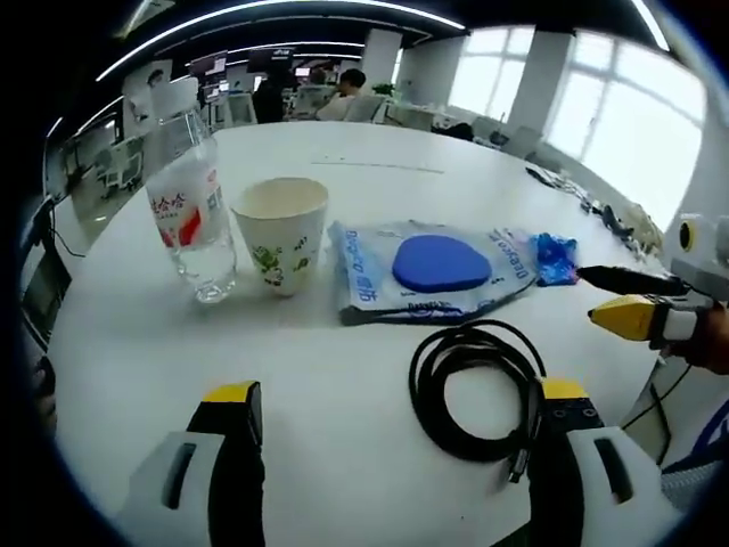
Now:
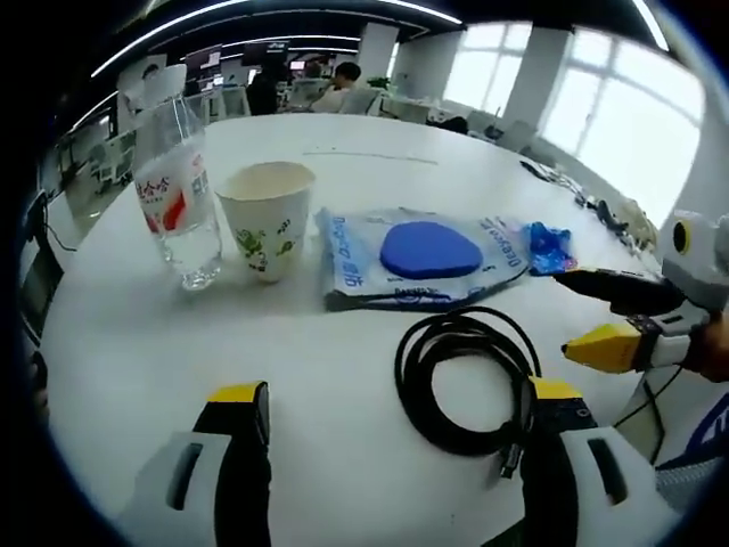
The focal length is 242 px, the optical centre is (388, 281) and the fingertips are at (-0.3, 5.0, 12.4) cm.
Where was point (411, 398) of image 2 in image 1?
[424, 409]
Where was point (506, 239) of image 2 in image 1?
[514, 251]
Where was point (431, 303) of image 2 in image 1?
[442, 317]
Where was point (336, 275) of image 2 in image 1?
[351, 290]
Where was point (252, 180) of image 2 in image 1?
[267, 197]
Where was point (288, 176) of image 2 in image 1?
[304, 194]
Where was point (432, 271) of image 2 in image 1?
[443, 285]
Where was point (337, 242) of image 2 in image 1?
[351, 257]
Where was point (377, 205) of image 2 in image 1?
[387, 218]
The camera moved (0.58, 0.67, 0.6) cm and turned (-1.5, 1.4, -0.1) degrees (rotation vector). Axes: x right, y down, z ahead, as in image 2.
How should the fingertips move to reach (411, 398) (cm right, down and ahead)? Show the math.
In image 1: (424, 409)
Lens distortion: too large to triangulate
Depth: about 13.7 cm
Right of the camera: about 1.4 cm
Down from the camera: about 7.2 cm
Offset = (right, down, depth) - fingertips = (1.4, 7.2, 13.7) - (-0.3, 5.0, 12.4) = (1.7, 2.2, 1.3) cm
Between the fingers? no
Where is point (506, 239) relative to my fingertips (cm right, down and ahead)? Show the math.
In image 1: (514, 251)
Lens distortion: small
Corrected for the turn = (514, 251) rotated by (1.5, -1.4, 0.1) degrees = (507, 245)
Shift in y = 245 - 239 = 6 px, too small to triangulate
Depth: about 26.6 cm
Right of the camera: about 14.3 cm
Down from the camera: about -5.1 cm
Offset = (right, down, depth) - fingertips = (14.3, -5.1, 26.6) - (-0.3, 5.0, 12.4) = (14.6, -10.1, 14.2) cm
Between the fingers? no
